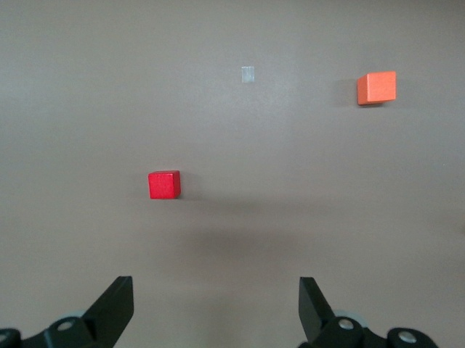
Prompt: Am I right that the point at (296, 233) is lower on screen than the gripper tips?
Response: no

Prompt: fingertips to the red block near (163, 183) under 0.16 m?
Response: no

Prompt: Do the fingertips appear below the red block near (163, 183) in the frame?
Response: yes

